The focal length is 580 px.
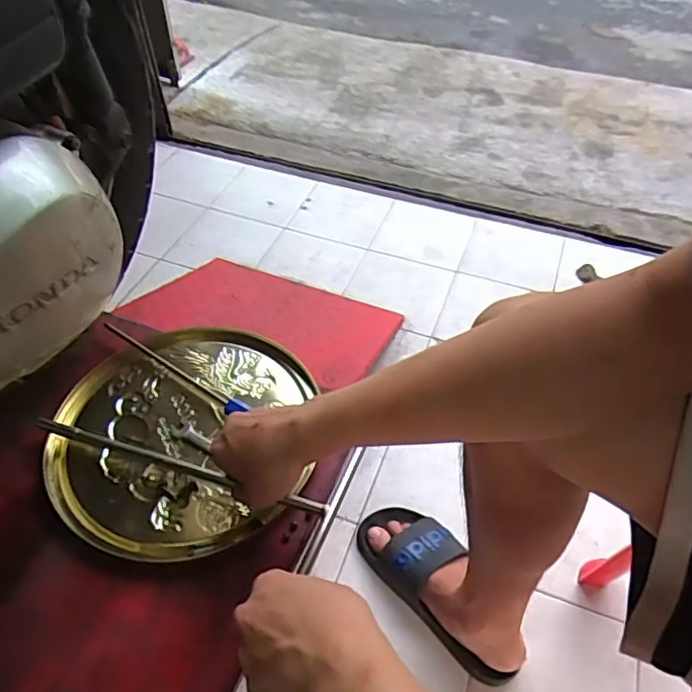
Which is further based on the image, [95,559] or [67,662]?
[95,559]

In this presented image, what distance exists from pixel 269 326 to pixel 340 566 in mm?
413

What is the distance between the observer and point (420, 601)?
2.501ft

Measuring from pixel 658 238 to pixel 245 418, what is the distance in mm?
1247

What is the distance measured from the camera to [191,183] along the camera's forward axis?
141.4 cm

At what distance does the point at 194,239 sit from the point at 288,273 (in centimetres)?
24.3

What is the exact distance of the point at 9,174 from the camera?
0.353 m

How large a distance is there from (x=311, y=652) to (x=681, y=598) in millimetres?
258

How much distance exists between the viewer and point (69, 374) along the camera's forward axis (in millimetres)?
629

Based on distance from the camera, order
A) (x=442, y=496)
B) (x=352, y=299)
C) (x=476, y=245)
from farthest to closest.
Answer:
(x=476, y=245), (x=352, y=299), (x=442, y=496)

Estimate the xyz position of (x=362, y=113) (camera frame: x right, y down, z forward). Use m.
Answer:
(0.052, -0.721, 1.798)

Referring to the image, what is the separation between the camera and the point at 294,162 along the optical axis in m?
1.614

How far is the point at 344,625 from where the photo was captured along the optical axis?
31.5 centimetres

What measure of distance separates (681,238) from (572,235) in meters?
0.284

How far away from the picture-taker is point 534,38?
8.032ft

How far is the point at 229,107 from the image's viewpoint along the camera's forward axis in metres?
1.824

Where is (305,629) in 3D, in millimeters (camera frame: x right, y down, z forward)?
(-23, 159, 326)

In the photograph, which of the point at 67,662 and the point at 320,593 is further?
the point at 67,662

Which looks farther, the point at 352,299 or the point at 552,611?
the point at 352,299

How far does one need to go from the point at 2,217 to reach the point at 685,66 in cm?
261.9

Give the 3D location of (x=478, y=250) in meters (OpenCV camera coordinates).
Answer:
(0.292, -0.211, 1.282)

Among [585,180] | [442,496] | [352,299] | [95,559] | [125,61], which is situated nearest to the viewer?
[95,559]

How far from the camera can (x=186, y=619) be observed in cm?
46.8
